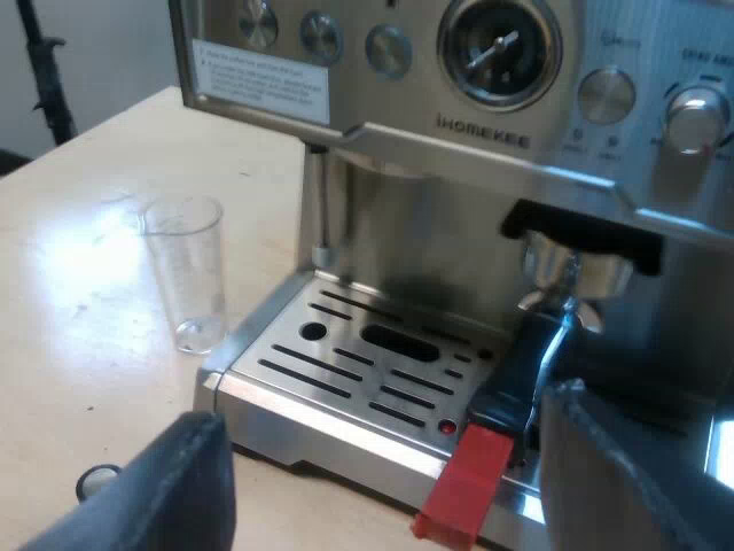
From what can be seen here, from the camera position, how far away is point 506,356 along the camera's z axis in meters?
0.31

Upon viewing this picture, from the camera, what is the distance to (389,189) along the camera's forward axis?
45.4 centimetres

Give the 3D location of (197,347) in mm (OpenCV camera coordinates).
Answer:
(-135, 44, 527)

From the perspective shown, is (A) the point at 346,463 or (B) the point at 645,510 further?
(A) the point at 346,463

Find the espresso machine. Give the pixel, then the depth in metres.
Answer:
[459,138], 0.286 metres

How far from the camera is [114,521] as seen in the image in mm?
78

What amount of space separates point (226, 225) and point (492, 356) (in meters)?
0.32

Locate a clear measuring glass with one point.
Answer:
(189, 270)

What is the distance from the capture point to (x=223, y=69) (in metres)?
0.32

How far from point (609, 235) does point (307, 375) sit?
0.665ft

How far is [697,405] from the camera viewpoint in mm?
430

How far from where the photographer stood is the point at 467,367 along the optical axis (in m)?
0.45

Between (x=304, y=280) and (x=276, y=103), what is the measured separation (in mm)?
212

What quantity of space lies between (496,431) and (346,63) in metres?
0.16

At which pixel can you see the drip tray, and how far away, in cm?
[367,367], 44.5 cm

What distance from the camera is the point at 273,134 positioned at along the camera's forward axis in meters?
0.82

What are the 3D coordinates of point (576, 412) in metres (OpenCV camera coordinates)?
(0.030, 0.019, 0.106)

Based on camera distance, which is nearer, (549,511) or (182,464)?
(182,464)

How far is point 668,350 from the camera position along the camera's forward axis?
0.43 metres

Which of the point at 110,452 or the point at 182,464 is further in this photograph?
the point at 110,452
